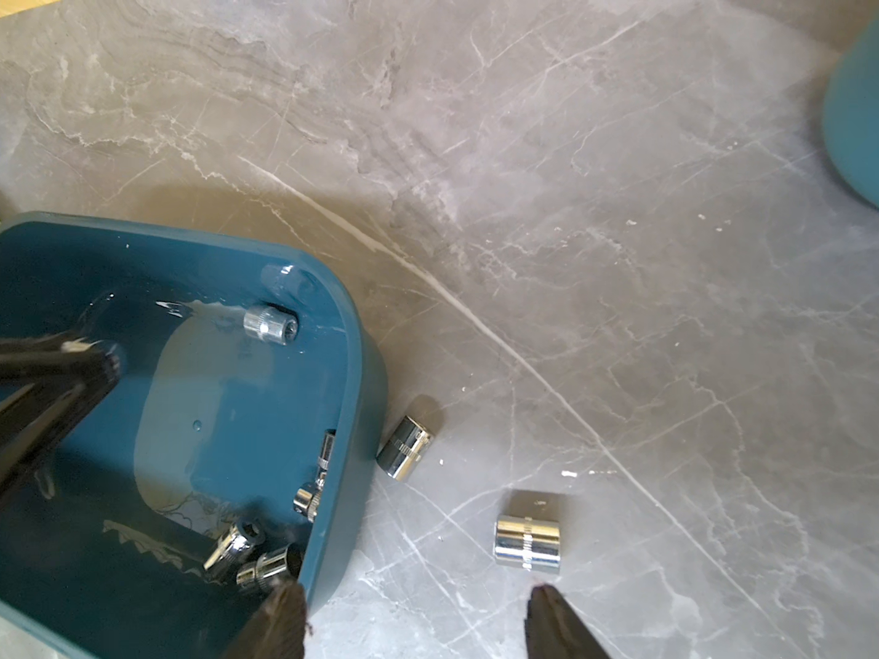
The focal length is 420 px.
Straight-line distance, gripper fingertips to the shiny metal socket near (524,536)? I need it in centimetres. 9.2 centimeters
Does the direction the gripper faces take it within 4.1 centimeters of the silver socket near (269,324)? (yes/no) no
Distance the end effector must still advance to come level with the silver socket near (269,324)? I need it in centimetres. 14.5 centimeters
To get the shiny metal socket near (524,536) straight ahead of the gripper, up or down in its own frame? down
